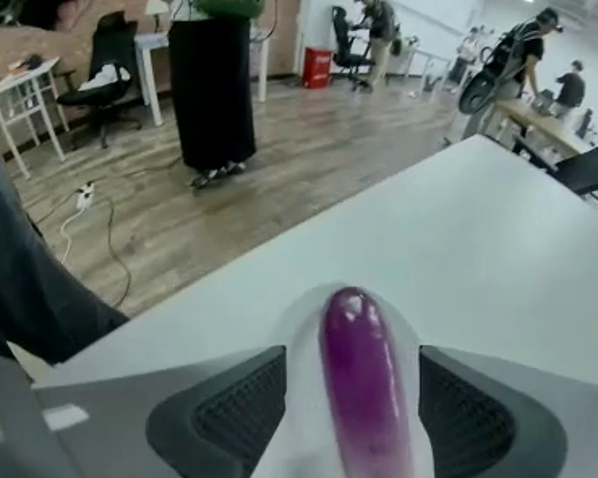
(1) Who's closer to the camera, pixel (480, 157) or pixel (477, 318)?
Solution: Pixel (477, 318).
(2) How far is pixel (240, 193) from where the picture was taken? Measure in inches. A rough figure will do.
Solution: ~61 inches.
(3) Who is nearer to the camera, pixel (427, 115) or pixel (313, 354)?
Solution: Pixel (313, 354).
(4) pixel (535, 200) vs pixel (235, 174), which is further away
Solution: Pixel (235, 174).
